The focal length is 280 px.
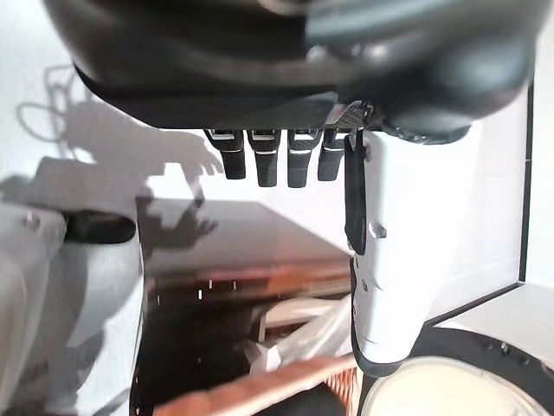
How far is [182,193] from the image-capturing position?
1.633 feet

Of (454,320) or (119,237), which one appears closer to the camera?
(119,237)

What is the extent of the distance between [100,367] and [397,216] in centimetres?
56.0

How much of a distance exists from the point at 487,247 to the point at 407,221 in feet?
3.618

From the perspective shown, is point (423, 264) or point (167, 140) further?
point (167, 140)

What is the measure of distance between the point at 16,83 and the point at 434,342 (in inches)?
27.26

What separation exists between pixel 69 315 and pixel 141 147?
0.922 ft

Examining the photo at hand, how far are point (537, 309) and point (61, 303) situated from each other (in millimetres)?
1152

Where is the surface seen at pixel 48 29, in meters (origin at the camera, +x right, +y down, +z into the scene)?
(-0.348, -0.257, 0.411)

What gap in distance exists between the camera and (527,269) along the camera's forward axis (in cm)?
108.1

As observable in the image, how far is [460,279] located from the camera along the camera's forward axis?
34.11 inches

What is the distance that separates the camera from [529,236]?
42.54 inches

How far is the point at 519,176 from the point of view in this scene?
1.030 meters

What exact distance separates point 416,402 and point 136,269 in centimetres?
44.4

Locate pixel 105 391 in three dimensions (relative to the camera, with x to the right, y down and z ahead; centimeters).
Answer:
(-28.8, 30.1, 44.7)

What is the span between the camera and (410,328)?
8.1 centimetres

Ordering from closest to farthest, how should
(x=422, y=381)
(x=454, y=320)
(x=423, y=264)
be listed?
(x=423, y=264) < (x=422, y=381) < (x=454, y=320)

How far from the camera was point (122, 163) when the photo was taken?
1.514 ft

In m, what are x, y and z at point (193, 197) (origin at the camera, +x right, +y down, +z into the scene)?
(-0.165, -0.011, 0.506)

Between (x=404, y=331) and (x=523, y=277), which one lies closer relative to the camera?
(x=404, y=331)

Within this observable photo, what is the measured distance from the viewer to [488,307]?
855mm

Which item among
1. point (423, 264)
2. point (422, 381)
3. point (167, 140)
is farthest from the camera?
point (167, 140)

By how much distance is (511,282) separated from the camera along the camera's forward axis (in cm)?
103.3
